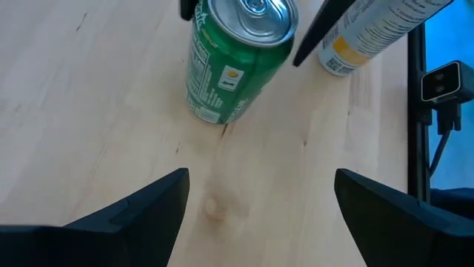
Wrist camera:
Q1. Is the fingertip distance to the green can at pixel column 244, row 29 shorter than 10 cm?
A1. Yep

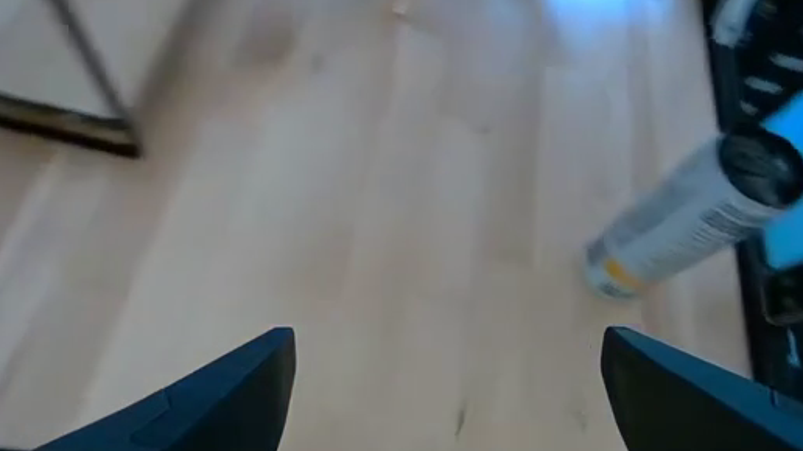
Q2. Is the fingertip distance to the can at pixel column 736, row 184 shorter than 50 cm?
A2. Yep

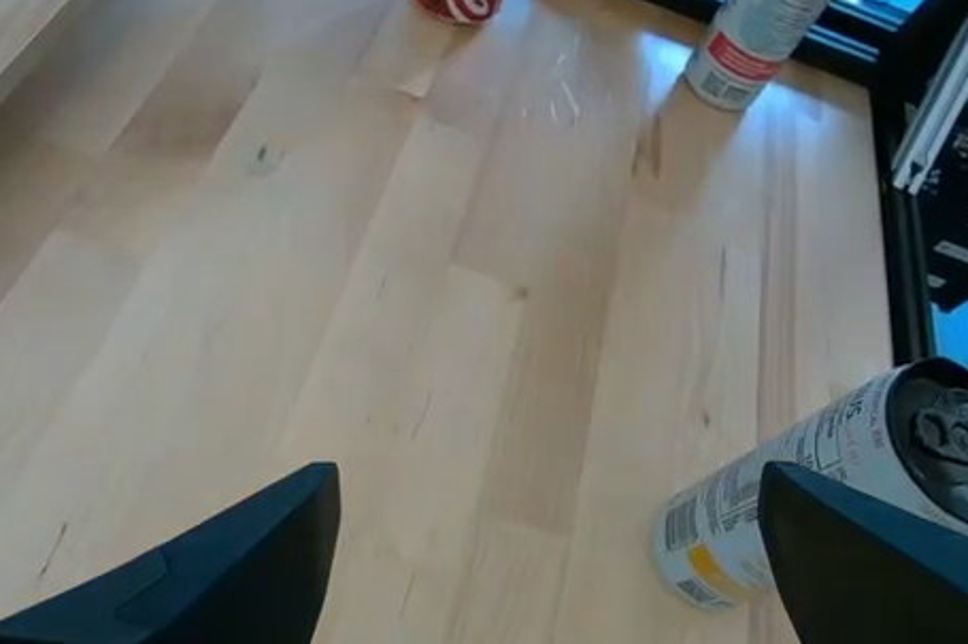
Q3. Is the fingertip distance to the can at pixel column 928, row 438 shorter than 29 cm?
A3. Yep

